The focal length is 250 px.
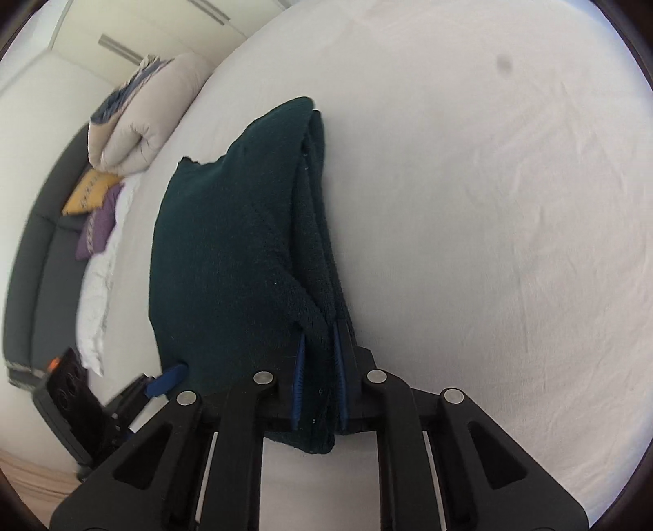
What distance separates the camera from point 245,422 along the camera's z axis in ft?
0.20

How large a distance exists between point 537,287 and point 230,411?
14.5cm

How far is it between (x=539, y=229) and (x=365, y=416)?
133 mm

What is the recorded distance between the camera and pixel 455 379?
0.363 ft

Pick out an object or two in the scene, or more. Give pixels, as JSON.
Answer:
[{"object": "rolled cream duvet", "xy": [143, 122]}, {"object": "dark sofa", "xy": [41, 266]}, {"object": "garment", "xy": [228, 265]}]

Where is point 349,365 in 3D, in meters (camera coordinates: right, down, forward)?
(0.010, 0.032, 0.090)

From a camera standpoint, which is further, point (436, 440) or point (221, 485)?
point (436, 440)

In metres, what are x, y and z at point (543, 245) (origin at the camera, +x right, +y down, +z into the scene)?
(0.121, -0.017, 0.102)

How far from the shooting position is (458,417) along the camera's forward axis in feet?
0.20

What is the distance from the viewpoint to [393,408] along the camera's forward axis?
6.6cm

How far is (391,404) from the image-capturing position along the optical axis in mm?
68

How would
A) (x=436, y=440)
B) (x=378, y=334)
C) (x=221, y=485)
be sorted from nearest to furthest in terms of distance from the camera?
(x=221, y=485), (x=436, y=440), (x=378, y=334)

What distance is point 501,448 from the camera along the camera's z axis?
0.153ft

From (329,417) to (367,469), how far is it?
0.165 ft

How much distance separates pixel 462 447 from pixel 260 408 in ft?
0.20

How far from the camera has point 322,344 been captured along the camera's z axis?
11.7cm

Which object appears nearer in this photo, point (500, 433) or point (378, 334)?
point (500, 433)

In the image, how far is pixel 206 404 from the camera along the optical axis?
0.235 ft
